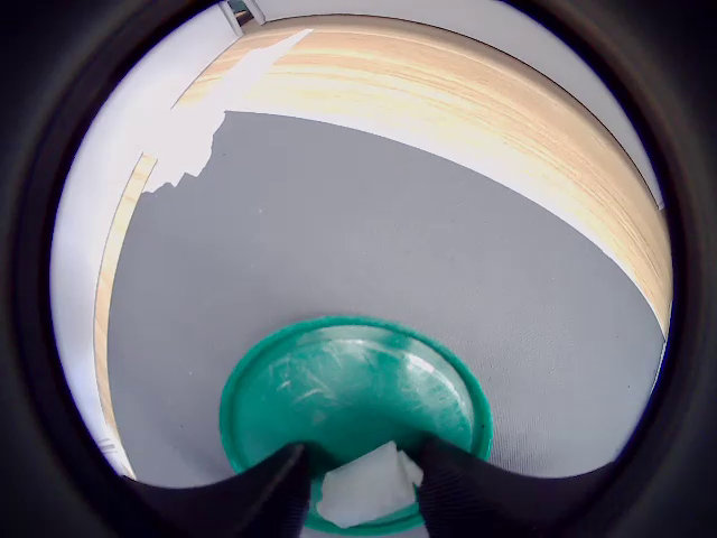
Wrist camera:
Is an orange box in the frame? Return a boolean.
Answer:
false
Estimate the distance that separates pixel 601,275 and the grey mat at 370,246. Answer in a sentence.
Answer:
The distance of pixel 601,275 from the grey mat at 370,246 is about 9.0 centimetres.
